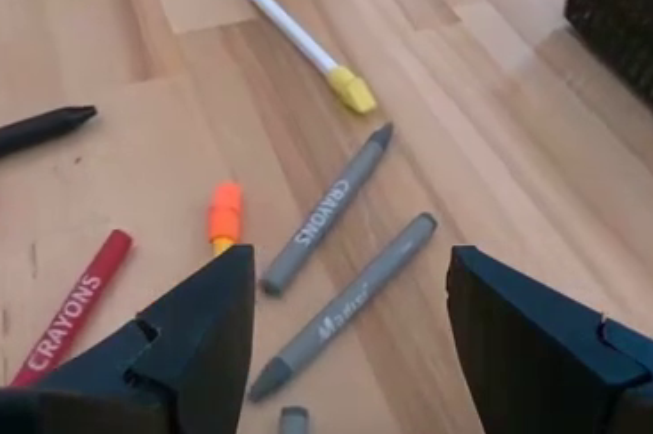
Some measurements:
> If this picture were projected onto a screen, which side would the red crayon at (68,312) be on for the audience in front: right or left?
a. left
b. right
a
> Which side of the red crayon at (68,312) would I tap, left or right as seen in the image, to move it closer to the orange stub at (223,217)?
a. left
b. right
a
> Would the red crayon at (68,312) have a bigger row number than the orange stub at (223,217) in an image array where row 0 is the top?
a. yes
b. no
a
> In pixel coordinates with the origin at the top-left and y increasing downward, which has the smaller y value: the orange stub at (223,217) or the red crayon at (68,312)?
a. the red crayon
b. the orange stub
b
